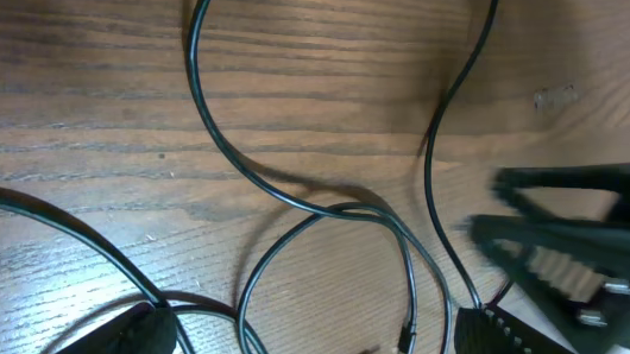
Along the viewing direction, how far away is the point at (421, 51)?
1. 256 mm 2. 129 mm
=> 1. 256 mm
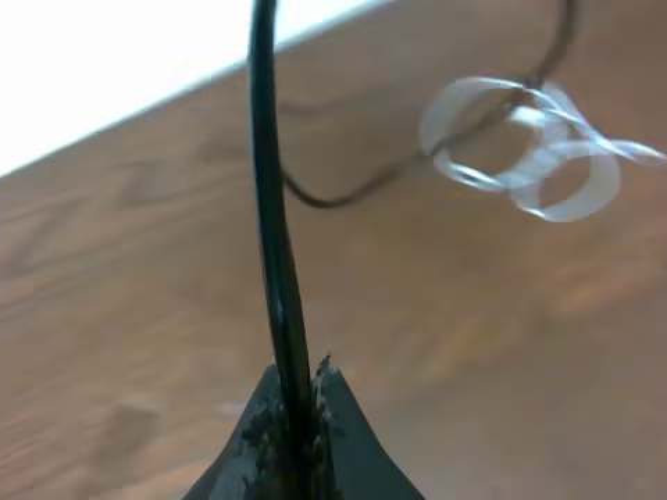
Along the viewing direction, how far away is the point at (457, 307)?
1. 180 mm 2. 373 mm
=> 2. 373 mm
